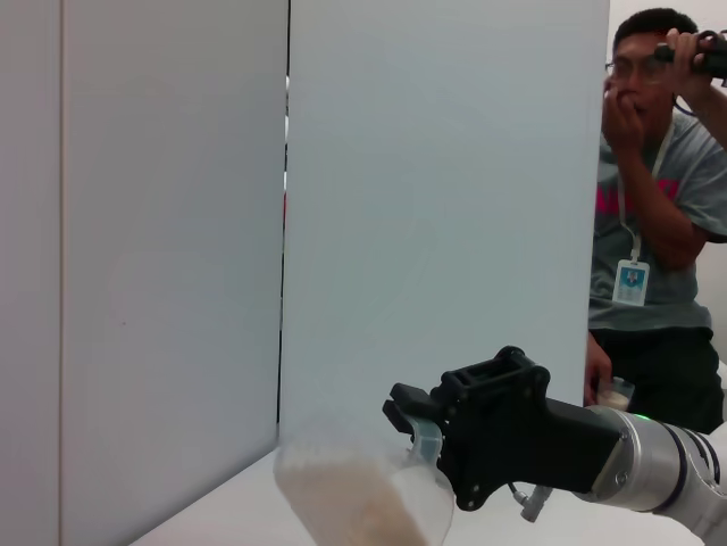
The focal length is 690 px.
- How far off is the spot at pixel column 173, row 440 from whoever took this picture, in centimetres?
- 71.5 cm
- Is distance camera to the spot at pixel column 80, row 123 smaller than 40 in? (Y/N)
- Y
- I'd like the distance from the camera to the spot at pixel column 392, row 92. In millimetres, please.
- 867 mm
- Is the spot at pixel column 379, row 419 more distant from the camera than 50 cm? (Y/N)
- Y
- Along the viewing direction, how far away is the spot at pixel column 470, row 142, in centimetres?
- 84.1 cm
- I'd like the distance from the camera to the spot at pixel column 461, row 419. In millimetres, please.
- 407 mm
